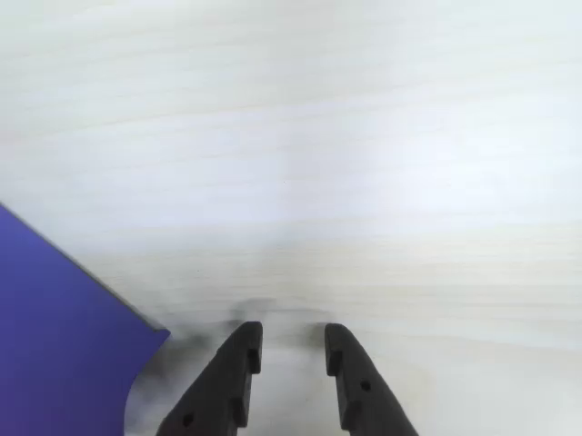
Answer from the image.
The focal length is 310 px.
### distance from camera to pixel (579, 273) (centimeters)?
11.6 centimetres

